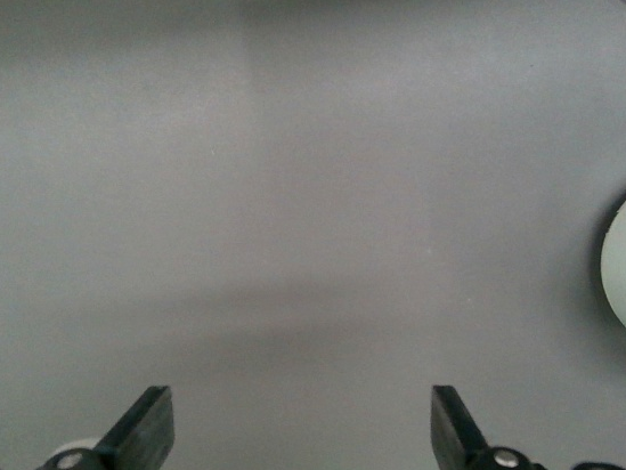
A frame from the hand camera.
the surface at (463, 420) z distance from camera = 12.2 cm
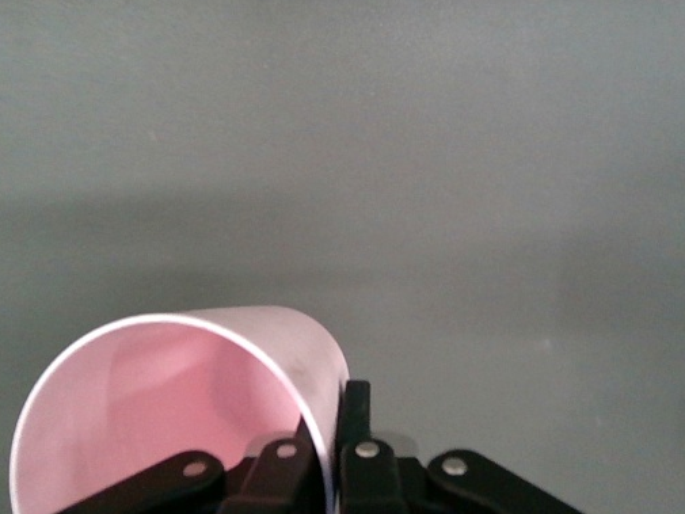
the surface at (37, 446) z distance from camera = 14.7 cm
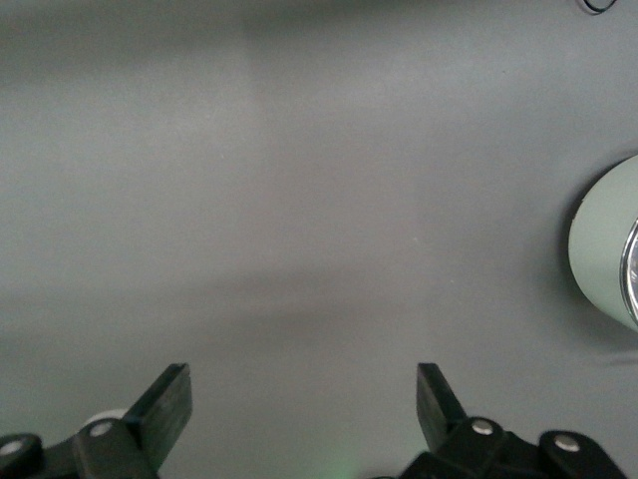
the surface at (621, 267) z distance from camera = 42.5 cm
